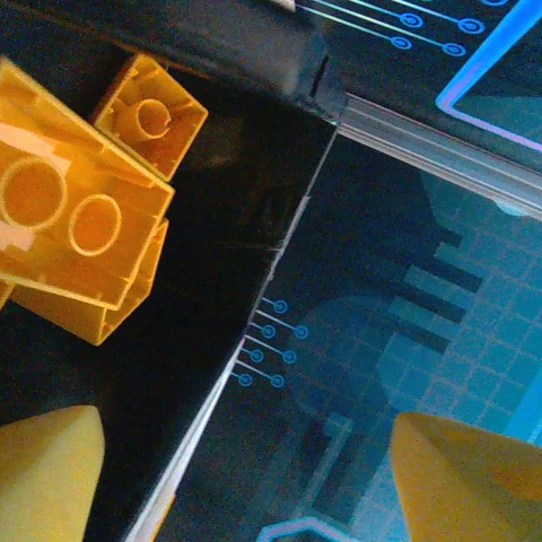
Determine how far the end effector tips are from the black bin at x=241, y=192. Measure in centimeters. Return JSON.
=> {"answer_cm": 10.6}
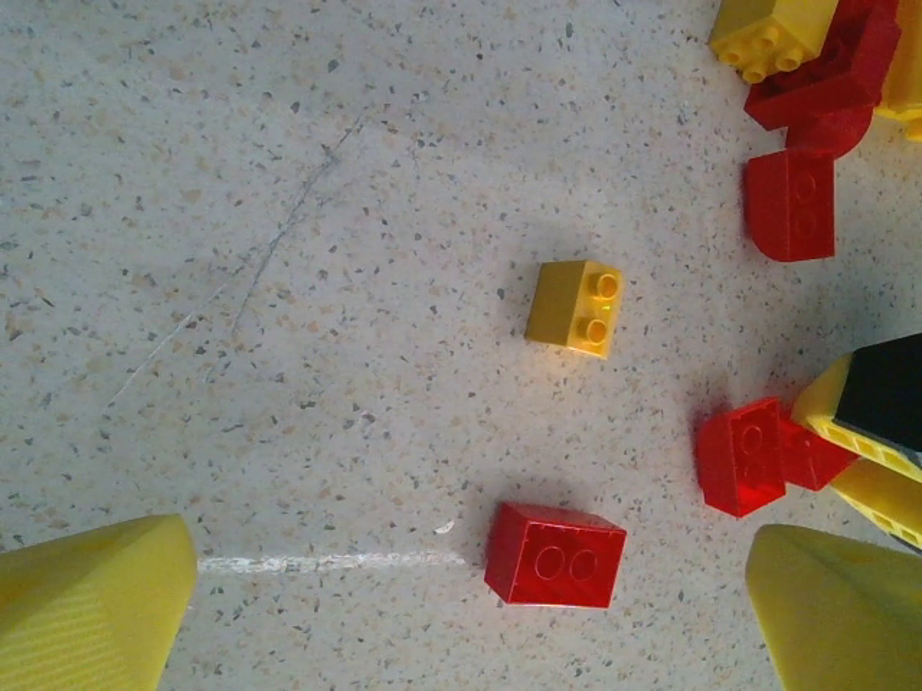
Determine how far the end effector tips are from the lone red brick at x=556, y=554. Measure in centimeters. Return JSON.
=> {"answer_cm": 12.9}
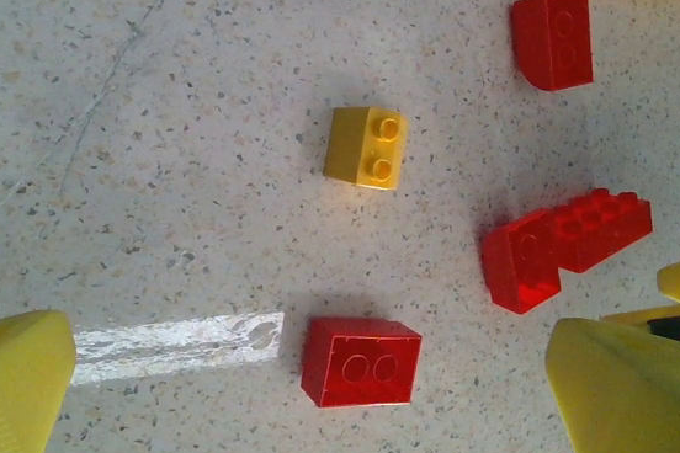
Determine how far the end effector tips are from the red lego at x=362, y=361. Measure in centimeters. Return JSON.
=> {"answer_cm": 12.8}
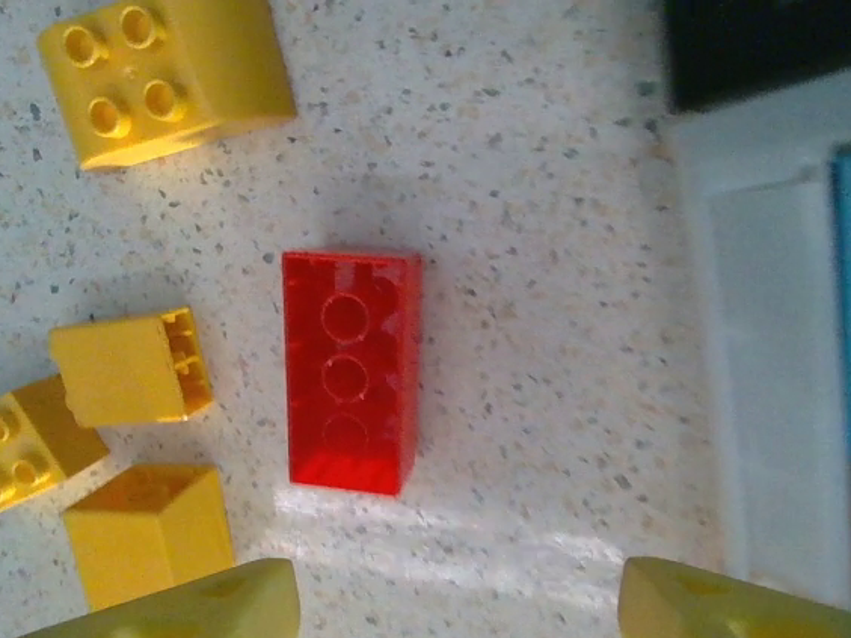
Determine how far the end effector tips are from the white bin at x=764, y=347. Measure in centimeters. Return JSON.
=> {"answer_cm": 7.4}
